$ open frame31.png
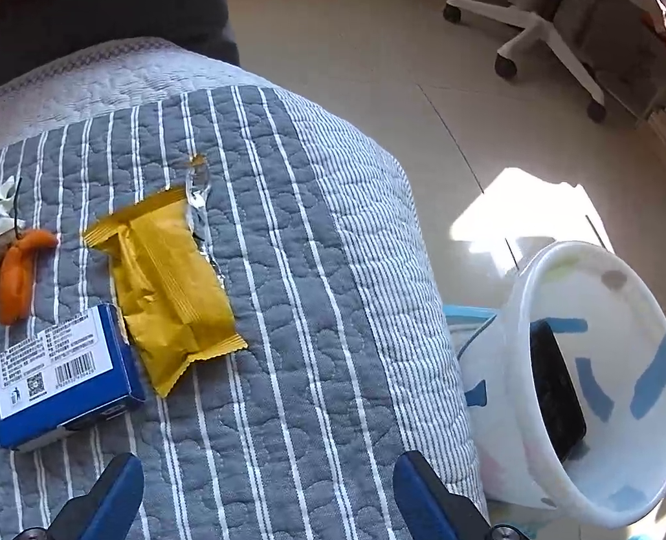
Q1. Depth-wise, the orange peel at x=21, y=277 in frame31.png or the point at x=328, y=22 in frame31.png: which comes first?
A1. the orange peel at x=21, y=277 in frame31.png

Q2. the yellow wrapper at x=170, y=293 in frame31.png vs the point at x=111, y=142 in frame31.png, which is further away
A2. the point at x=111, y=142 in frame31.png

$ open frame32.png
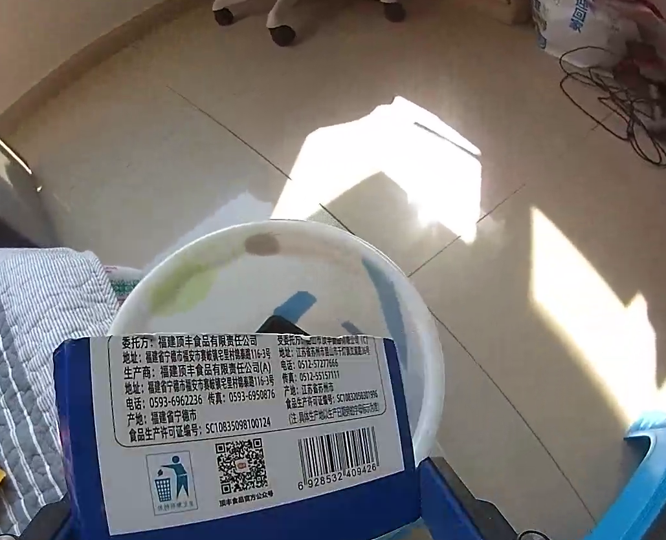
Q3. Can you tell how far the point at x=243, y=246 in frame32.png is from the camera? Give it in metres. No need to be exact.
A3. roughly 0.24 meters

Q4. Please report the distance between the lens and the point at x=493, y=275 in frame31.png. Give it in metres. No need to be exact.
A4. roughly 0.60 meters

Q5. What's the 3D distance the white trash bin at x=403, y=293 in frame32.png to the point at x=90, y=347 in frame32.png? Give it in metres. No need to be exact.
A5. roughly 0.16 meters

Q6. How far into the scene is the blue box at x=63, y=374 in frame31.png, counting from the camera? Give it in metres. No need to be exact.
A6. roughly 0.17 meters

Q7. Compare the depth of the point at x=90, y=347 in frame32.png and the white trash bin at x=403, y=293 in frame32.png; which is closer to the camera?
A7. the point at x=90, y=347 in frame32.png

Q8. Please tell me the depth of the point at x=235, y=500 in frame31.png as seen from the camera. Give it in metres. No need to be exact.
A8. roughly 0.17 meters

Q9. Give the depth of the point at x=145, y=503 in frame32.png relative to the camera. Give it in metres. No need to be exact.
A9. roughly 0.06 meters

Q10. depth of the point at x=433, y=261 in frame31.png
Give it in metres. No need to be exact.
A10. roughly 0.59 meters

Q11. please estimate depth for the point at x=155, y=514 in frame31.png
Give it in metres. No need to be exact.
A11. roughly 0.16 meters

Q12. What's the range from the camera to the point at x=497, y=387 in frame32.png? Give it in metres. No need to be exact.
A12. roughly 0.46 meters

